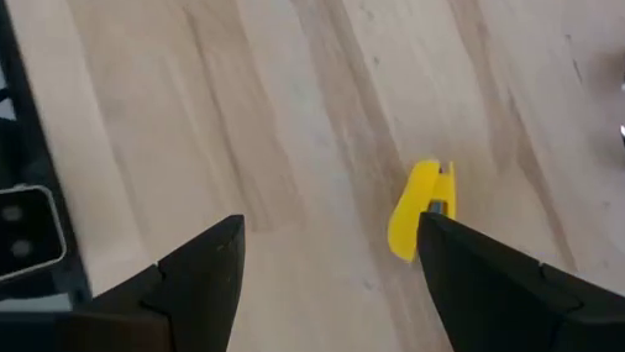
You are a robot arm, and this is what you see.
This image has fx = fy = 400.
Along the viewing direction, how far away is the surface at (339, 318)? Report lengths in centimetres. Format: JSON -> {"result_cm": 17.9}
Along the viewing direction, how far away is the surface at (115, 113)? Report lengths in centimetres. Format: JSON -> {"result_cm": 20.6}
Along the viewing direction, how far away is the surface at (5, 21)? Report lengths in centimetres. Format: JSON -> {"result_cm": 22.5}
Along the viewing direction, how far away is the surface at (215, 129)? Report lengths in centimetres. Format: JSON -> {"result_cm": 18.9}
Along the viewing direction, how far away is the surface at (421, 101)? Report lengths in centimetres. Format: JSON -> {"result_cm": 16.1}
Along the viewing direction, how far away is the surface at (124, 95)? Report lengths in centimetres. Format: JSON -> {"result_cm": 20.3}
